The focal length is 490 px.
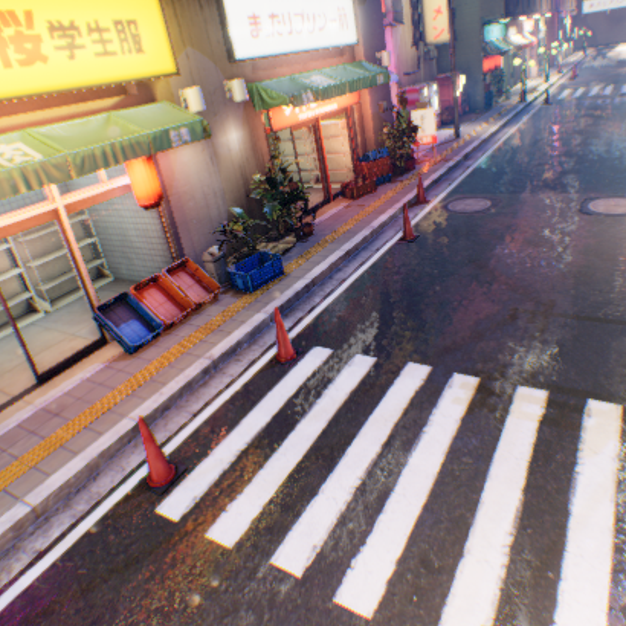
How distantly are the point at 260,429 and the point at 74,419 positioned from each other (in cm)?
253

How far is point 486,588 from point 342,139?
1299cm

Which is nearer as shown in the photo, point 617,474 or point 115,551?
point 617,474

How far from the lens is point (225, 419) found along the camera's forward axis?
652 cm

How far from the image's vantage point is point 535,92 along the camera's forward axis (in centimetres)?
2715

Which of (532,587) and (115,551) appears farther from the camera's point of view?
(115,551)

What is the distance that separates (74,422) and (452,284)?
620 centimetres

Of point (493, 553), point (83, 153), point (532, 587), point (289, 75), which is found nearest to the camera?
point (532, 587)

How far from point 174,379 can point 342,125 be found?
9.99 meters

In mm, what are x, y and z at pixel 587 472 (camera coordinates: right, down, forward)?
(2644, 1504, 4804)

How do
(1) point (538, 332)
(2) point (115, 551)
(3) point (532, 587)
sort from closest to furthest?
(3) point (532, 587) → (2) point (115, 551) → (1) point (538, 332)

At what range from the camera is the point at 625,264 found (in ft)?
26.6

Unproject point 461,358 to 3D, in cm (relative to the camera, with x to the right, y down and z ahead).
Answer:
(204, 58, 671)

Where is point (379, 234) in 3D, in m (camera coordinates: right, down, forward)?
(1.59, -1.91, 11.36)

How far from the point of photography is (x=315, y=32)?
11.6 metres

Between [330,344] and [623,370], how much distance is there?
3896mm

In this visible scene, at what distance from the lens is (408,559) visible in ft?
14.5

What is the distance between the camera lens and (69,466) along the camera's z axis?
5.96 m

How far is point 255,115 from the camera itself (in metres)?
10.5

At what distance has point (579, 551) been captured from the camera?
13.7ft

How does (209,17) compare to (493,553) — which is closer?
(493,553)

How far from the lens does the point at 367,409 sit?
6159mm

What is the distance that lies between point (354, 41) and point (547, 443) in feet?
40.0
